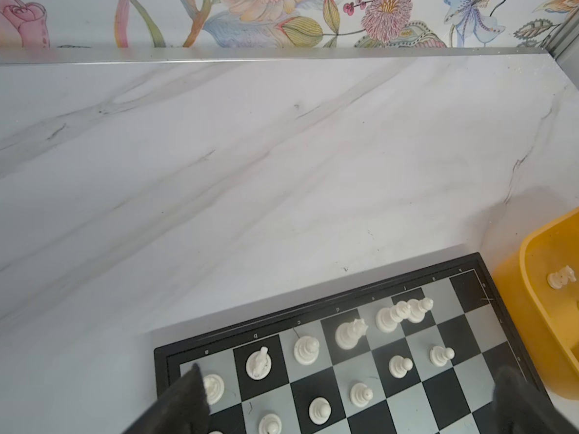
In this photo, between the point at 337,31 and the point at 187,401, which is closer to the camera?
the point at 187,401

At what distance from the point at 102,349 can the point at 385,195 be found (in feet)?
0.952

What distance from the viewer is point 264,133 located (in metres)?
0.387

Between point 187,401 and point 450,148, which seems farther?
point 450,148

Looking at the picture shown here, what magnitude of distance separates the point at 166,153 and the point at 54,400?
0.203m

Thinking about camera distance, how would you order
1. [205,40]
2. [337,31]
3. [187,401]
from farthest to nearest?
[337,31] → [205,40] → [187,401]

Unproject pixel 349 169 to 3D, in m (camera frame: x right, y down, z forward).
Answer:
(0.074, -0.053, 0.383)

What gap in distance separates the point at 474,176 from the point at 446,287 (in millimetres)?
179

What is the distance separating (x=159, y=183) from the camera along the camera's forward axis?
1.125ft

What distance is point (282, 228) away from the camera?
0.339m

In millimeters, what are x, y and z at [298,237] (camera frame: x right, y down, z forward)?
(12, 19, 337)

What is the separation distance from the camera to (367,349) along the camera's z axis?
0.278 metres

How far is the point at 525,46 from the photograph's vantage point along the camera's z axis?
628 millimetres

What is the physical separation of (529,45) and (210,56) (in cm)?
67.8

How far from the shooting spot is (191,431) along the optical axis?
0.094m

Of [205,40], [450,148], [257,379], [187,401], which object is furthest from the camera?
[205,40]

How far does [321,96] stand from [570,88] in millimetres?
538

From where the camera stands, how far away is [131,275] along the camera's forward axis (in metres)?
0.304

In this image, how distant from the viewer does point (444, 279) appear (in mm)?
317

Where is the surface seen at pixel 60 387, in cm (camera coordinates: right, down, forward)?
(-15.2, 10.9, 26.6)

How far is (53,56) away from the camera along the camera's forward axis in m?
0.395

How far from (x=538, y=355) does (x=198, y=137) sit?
402 mm

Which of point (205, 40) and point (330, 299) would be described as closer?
point (330, 299)
